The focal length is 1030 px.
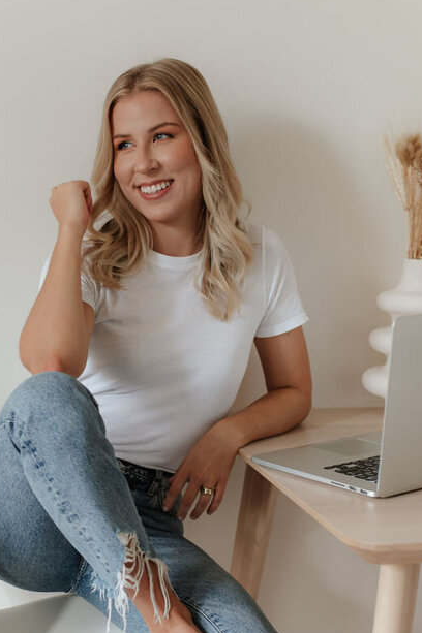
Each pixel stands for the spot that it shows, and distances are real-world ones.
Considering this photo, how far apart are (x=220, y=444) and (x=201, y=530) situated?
0.32 meters

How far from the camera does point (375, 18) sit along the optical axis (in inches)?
73.2

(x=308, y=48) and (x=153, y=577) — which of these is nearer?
(x=153, y=577)

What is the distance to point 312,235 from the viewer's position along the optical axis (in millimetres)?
1863

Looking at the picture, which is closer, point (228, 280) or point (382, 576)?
point (382, 576)

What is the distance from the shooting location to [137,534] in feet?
4.25

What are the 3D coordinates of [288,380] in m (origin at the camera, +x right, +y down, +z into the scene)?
(0.13, 0.11, 1.74)

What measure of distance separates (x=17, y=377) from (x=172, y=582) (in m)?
0.49

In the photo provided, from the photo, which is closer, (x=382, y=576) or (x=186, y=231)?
(x=382, y=576)

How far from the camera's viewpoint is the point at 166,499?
160 centimetres

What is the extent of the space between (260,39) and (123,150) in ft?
1.11

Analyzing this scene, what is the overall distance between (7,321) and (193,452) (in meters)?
0.40

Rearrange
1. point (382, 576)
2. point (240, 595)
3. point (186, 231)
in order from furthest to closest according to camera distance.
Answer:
point (186, 231), point (240, 595), point (382, 576)

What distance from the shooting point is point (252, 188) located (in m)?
1.83

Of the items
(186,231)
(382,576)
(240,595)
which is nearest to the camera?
(382,576)

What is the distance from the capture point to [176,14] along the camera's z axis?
5.75 ft

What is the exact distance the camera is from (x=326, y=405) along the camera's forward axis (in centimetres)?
190

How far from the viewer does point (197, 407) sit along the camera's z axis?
1.67 meters

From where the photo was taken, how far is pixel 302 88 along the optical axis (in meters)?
1.83

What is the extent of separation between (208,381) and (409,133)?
0.59 metres

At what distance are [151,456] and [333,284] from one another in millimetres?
482

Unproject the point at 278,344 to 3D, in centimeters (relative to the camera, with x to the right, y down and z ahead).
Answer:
(11, 5, 174)

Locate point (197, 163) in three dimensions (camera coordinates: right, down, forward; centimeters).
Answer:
(-2, -24, 166)
